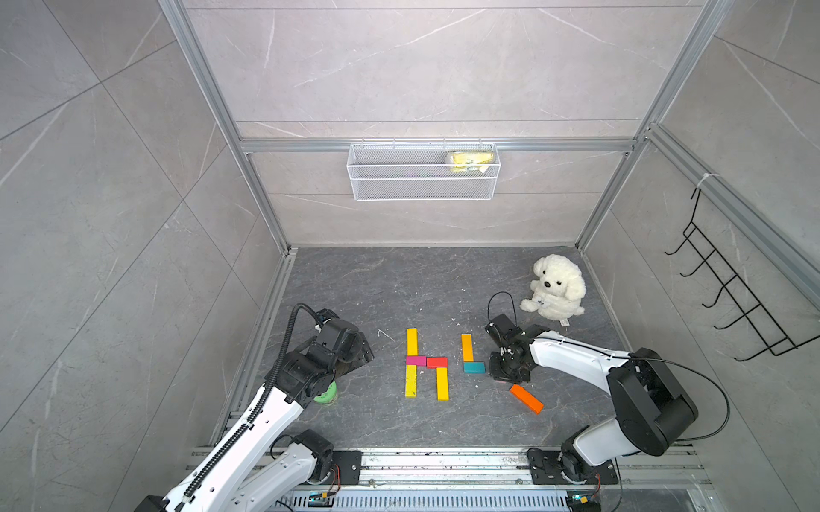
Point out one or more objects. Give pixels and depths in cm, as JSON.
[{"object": "magenta block", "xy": [411, 360], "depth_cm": 92.4}, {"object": "amber orange block", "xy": [468, 355], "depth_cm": 92.4}, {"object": "red block", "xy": [431, 362], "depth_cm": 92.4}, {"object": "lime yellow long block", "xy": [411, 382], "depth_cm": 87.9}, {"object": "metal base rail", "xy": [385, 480], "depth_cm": 74.3}, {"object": "white wire basket", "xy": [445, 171], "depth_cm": 91.3}]
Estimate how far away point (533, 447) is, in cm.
77.5
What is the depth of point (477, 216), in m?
1.162
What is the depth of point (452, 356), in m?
0.939
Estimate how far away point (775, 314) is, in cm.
60.5
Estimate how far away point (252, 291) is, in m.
1.040
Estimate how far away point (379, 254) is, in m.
1.213
